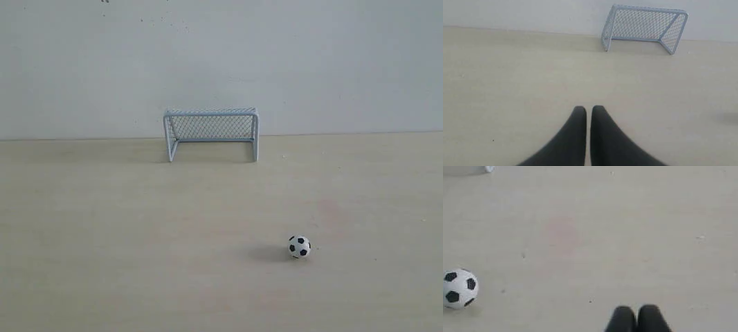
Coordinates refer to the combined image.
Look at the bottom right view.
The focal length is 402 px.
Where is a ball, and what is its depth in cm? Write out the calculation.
Location: (455, 288)
Edge pixels: (456, 269), (456, 308)
Apparent span = 308 - 269 = 39 px
Actual span ≈ 3.5 cm
Depth = focal length · actual span / apparent span = 402 · 3.5 / 39 = 36.1 cm
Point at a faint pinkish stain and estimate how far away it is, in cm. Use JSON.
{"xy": [561, 231], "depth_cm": 45.8}
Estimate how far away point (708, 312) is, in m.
0.35
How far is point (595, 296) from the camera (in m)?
0.37
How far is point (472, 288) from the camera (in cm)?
36.3
